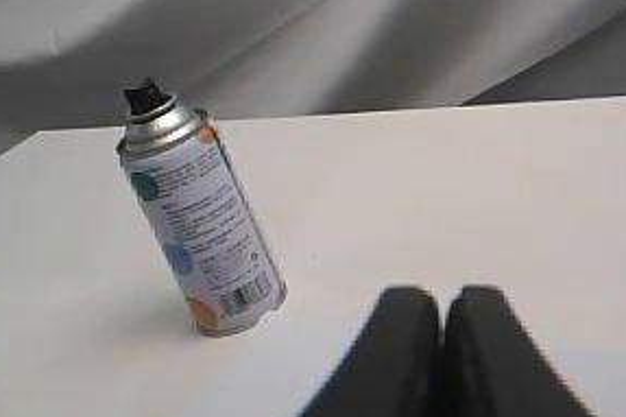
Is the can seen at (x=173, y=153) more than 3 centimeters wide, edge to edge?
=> Yes.
